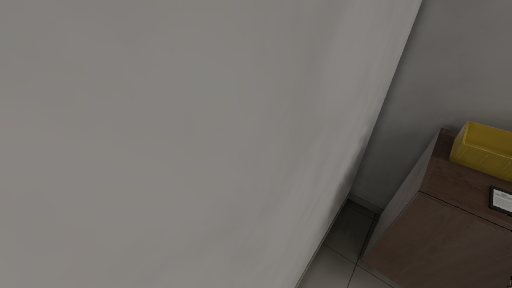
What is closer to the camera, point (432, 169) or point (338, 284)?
point (432, 169)

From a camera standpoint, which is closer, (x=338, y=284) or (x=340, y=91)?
(x=340, y=91)

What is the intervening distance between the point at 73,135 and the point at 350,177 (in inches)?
54.47

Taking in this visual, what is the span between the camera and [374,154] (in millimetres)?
1306

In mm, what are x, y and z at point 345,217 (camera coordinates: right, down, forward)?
(687, 564, 1629)

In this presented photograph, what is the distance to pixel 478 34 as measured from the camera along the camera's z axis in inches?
28.43

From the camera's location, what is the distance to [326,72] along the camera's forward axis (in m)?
0.326

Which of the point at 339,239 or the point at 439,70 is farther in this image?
the point at 339,239

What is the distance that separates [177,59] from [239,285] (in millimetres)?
431

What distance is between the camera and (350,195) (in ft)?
5.552

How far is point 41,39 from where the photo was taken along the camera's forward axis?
0.273 feet

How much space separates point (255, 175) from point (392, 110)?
107.0cm

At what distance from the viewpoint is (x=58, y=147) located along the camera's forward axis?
0.101m

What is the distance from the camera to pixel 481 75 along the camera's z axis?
30.72 inches

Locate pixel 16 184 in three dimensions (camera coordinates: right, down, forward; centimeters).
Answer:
(-10.7, 1.8, 9.5)

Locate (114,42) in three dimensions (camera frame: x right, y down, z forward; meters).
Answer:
(-0.068, -0.049, 0.102)

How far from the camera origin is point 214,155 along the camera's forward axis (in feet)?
0.639

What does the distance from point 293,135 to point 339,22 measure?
0.167 meters

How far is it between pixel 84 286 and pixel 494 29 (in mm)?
1150

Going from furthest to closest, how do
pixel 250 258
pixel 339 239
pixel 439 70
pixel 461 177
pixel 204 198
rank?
pixel 339 239
pixel 439 70
pixel 461 177
pixel 250 258
pixel 204 198

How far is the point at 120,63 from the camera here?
0.107m

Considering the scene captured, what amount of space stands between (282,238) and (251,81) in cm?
45.8

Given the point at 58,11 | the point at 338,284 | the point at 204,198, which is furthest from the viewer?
the point at 338,284
